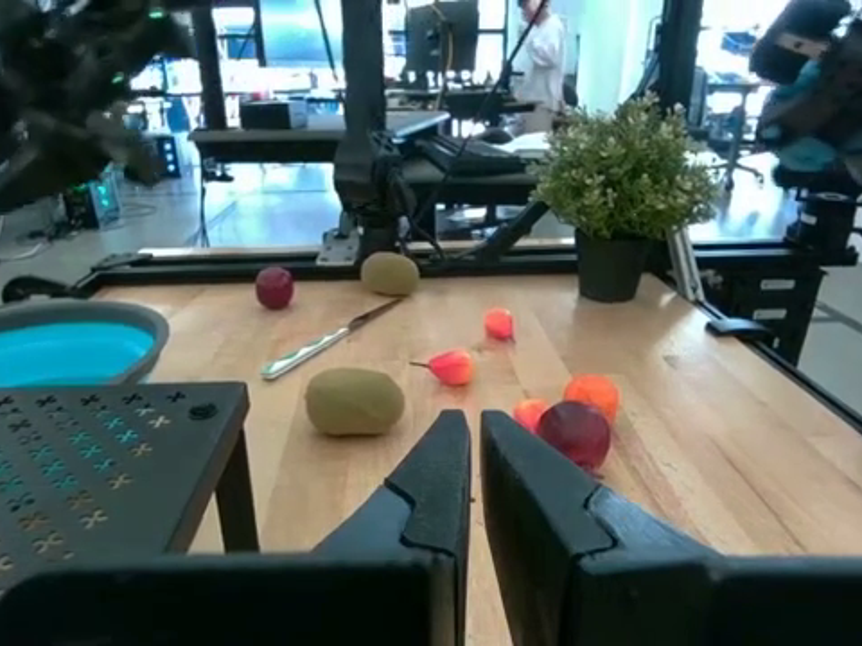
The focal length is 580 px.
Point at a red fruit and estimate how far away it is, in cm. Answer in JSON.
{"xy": [573, 422], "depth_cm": 36.3}
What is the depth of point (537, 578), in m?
0.07
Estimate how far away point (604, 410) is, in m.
0.40
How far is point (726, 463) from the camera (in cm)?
38.5
